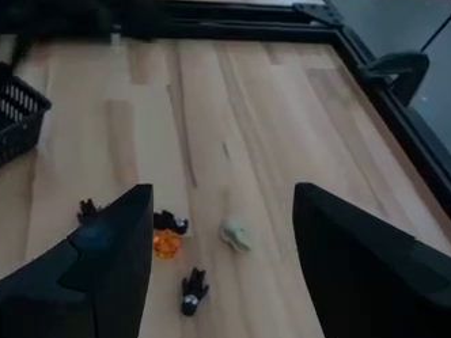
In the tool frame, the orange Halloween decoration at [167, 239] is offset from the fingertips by 2.1 cm left, 15.7 cm down and 21.3 cm forward.
